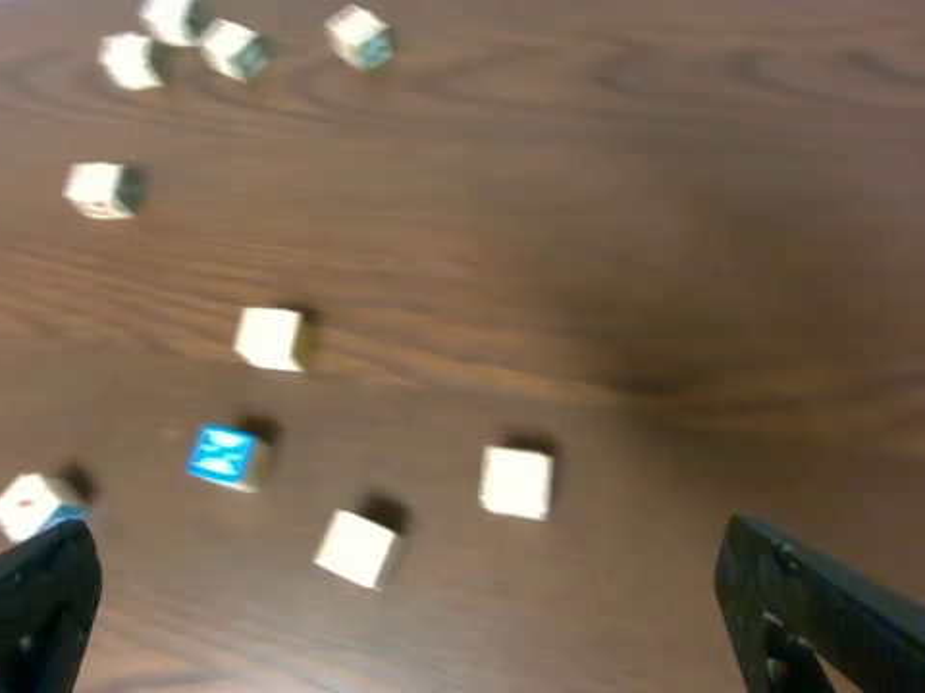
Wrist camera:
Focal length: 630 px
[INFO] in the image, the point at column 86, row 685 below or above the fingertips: below
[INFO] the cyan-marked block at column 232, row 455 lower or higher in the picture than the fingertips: higher
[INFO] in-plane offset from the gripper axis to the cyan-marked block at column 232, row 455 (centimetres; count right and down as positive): (-9, 13)
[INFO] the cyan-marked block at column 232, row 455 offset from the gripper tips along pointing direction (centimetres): 22
